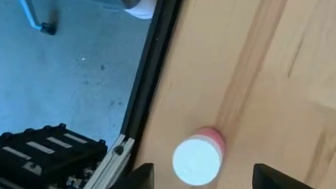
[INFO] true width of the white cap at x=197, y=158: 4 cm
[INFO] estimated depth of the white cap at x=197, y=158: 21 cm
